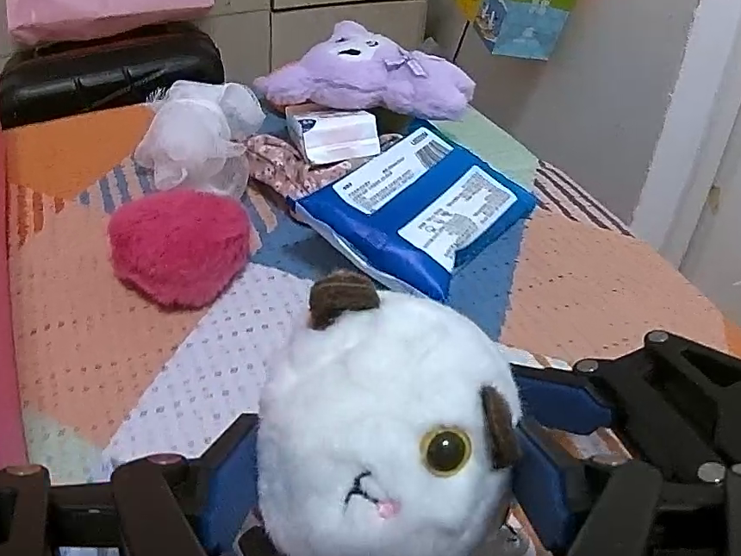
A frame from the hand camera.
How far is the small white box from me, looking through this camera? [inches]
about 13.3 inches

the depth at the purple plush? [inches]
about 13.8 inches

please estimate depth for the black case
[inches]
about 32.3 inches

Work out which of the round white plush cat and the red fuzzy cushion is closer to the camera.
the round white plush cat

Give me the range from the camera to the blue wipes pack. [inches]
about 11.9 inches

